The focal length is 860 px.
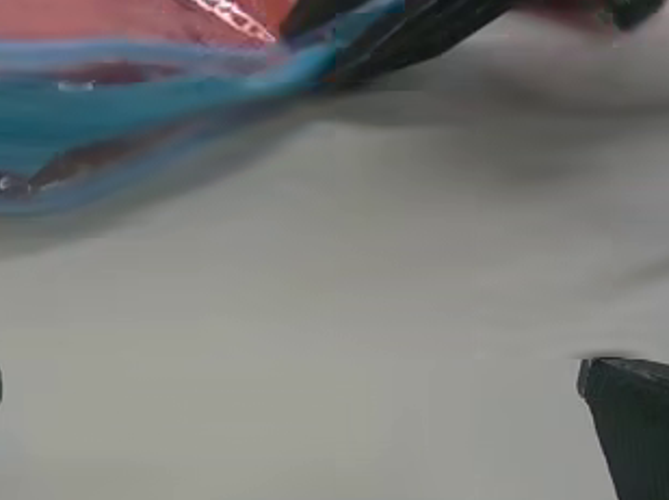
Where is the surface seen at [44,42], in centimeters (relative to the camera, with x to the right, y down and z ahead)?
(-7.3, -5.3, 21.1)

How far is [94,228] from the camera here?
0.22 metres

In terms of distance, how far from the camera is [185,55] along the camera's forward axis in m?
0.23

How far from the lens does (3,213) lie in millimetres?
214

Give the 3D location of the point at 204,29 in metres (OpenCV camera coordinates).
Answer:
(-0.038, -0.064, 0.252)

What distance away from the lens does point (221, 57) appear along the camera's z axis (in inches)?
9.33

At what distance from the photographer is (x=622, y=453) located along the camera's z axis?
99 millimetres

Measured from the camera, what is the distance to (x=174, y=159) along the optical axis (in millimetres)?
250

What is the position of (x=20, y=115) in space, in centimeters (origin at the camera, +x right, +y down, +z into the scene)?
(-7.4, -3.2, 19.5)

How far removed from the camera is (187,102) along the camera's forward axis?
0.23 meters

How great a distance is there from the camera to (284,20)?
280 millimetres

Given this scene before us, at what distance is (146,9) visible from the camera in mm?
246
